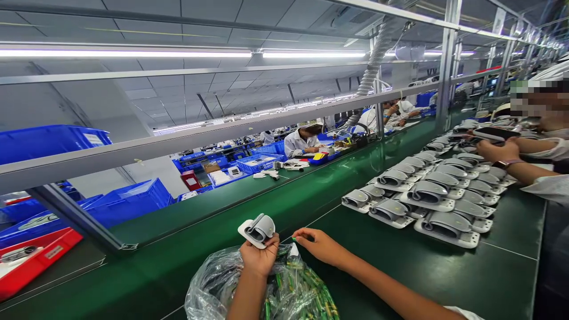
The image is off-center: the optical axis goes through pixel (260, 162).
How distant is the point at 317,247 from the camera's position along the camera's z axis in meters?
0.329

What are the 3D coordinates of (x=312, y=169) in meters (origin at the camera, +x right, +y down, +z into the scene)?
(0.379, 0.071, 1.020)

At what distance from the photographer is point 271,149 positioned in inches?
133.21

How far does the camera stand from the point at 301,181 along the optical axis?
3.727 feet

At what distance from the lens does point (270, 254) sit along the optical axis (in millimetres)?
354

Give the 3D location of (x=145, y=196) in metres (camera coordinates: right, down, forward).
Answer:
(-0.976, 0.385, 1.186)

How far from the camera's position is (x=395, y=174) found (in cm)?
48.5

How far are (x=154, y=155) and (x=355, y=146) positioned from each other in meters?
1.500

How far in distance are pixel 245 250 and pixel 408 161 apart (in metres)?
0.741

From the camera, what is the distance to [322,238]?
1.107 feet

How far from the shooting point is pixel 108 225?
1190 millimetres

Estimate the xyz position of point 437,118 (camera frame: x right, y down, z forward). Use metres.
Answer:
(1.307, -0.425, 1.032)

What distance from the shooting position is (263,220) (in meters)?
0.392

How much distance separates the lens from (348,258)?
294 mm
